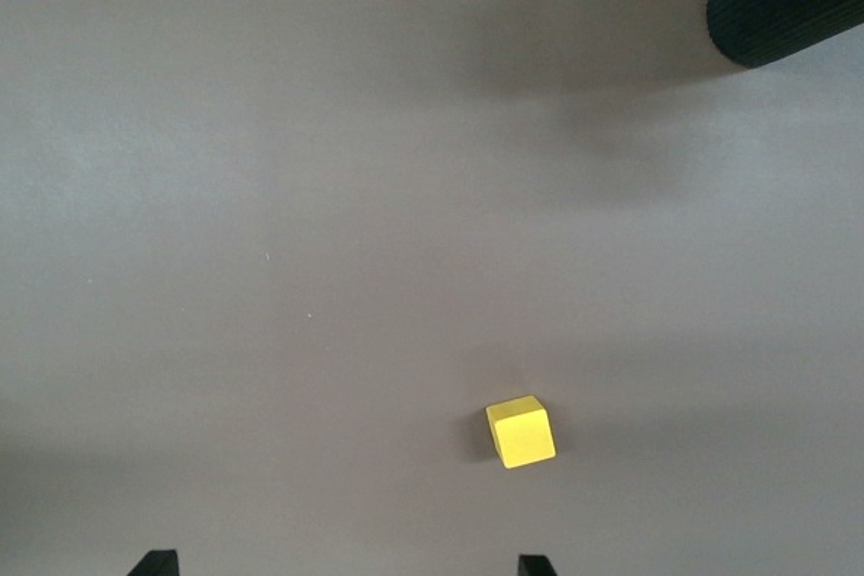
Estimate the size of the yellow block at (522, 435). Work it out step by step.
Real span ≈ 6.0 cm
Endpoints: (513, 401), (529, 462)
Span in the image = √((529 - 513)² + (462 - 401)²) = 63 px
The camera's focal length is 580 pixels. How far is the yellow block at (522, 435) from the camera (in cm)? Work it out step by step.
Distance = focal length · real span / span in the image = 580 · 6.0 / 63 = 55.2 cm
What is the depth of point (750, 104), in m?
0.51
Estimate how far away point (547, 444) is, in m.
0.53
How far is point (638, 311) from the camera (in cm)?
55.0
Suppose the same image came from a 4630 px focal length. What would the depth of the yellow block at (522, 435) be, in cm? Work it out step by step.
Distance = focal length · real span / span in the image = 4630 · 6.0 / 63 = 441.0 cm
